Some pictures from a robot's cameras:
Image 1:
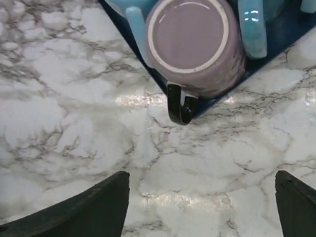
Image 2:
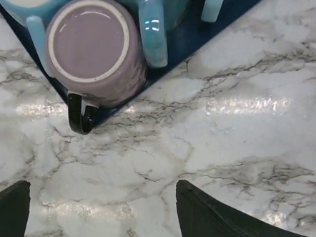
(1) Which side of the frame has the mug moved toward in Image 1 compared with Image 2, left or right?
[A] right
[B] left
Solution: A
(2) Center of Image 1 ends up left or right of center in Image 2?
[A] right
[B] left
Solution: B
